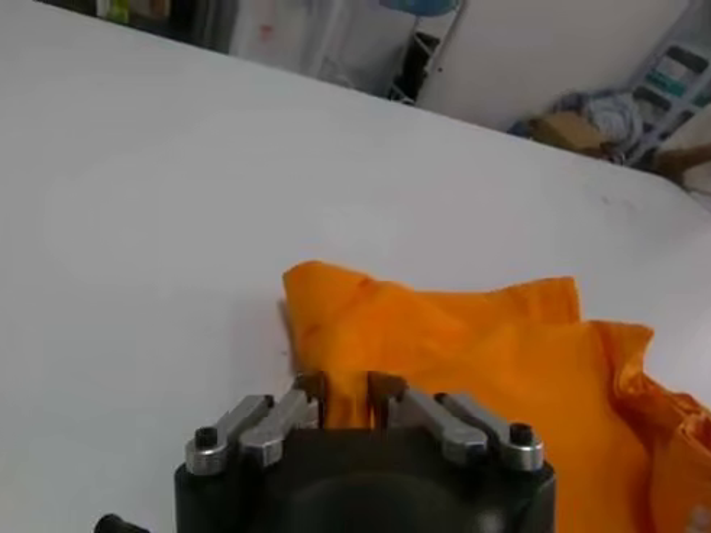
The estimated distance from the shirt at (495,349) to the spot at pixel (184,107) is 31.8 cm.
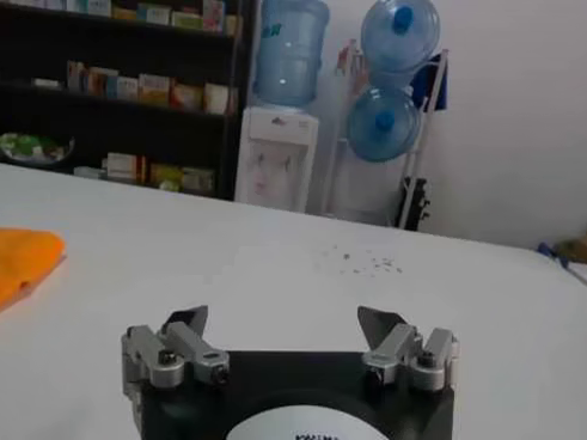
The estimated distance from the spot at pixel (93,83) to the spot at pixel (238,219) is 155.2 cm.
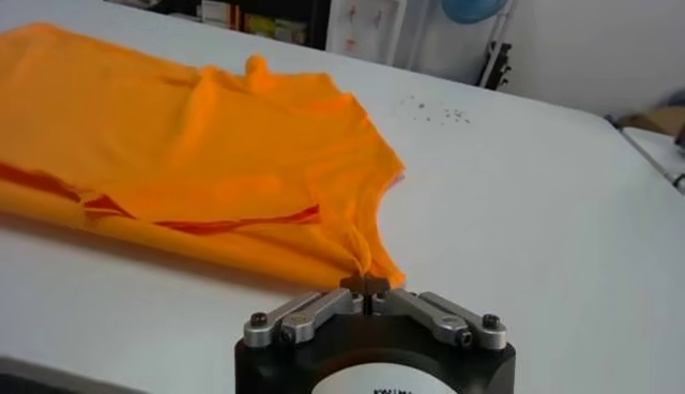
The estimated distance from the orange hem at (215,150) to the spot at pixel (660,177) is 58.5 cm.
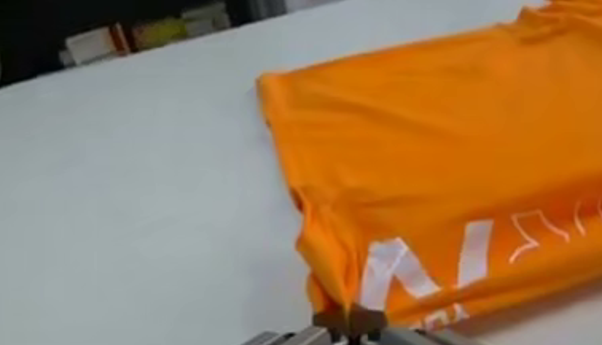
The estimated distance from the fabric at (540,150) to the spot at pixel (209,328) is 22.3 cm.
